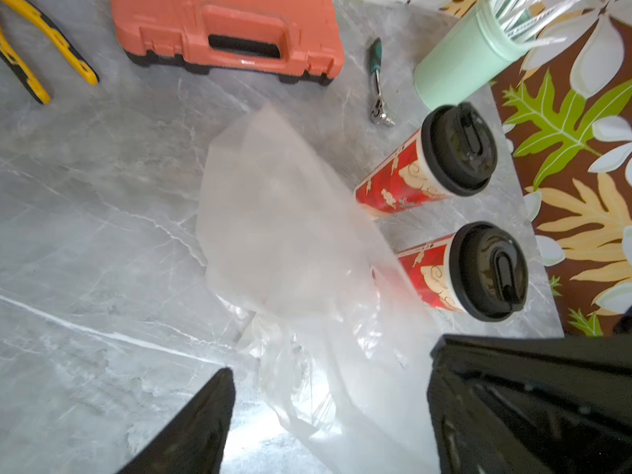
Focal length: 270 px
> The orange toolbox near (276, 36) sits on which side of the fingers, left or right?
left
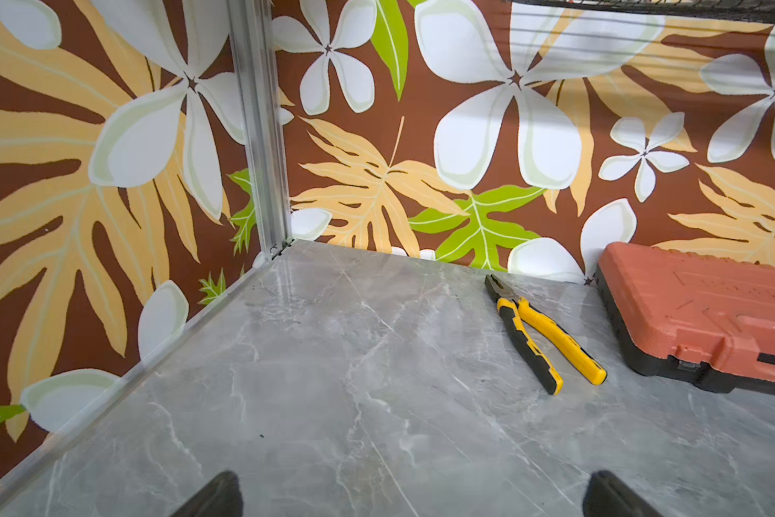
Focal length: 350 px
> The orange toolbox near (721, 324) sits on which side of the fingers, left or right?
right
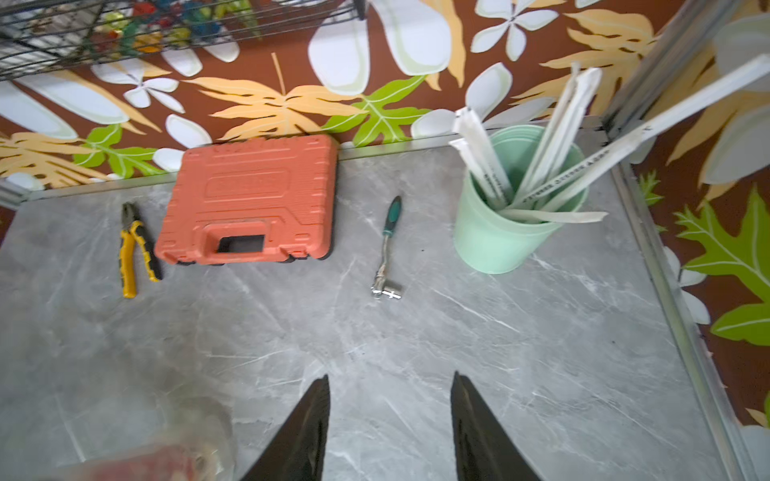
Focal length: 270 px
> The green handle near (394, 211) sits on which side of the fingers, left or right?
right
